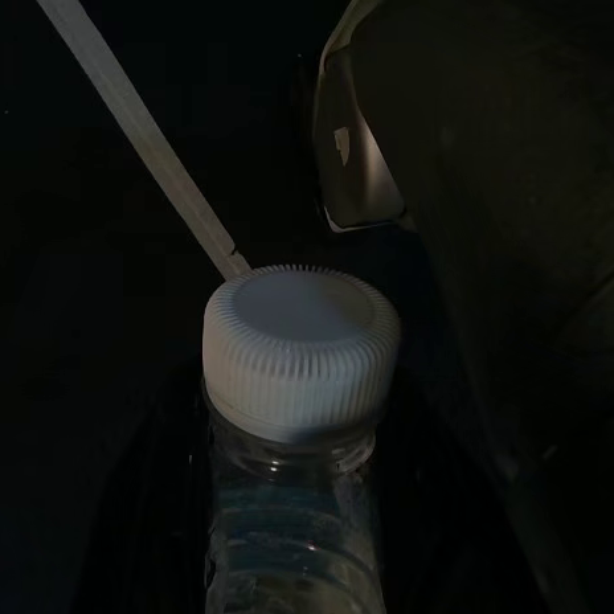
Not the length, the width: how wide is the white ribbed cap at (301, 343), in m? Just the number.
0.026

